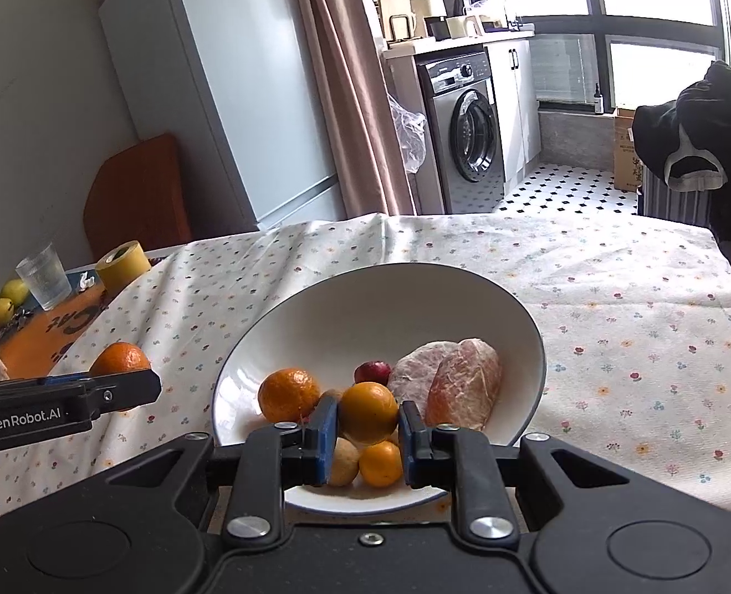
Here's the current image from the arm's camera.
**Question:** closer one? the red fruit at (372, 370) / the spot at pixel (517, 172)
a. the spot at pixel (517, 172)
b. the red fruit at (372, 370)
**Answer:** b. the red fruit at (372, 370)

**Question:** Is it the case that the pale fruit at (344, 462) is closer to the camera than the small orange at (368, 412)?
a. No
b. Yes
**Answer:** a. No

**Question:** Determine whether the bowl at (376, 298) or the spot at pixel (667, 107) is closer to the camera.
a. the bowl at (376, 298)
b. the spot at pixel (667, 107)
**Answer:** a. the bowl at (376, 298)

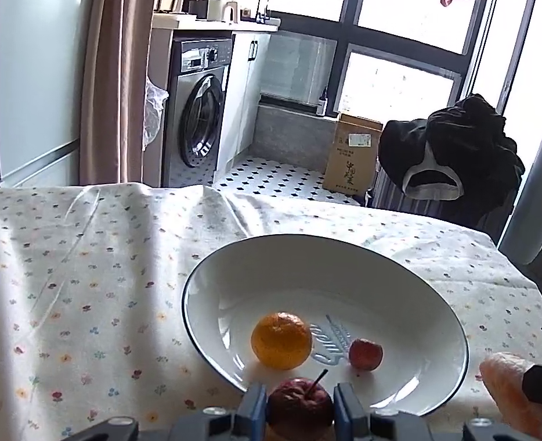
**Question:** closer one? the small red fruit at (366, 353) / the dark red apple at (299, 407)
a. the small red fruit
b. the dark red apple
**Answer:** b. the dark red apple

**Question:** Is it the case that the spot at pixel (292, 101) is closer to the camera than the white plate at (423, 309)?
a. Yes
b. No
**Answer:** b. No

**Question:** Determine whether the spot at pixel (403, 283) or the spot at pixel (248, 126) is closer to the camera.
a. the spot at pixel (403, 283)
b. the spot at pixel (248, 126)
**Answer:** a. the spot at pixel (403, 283)

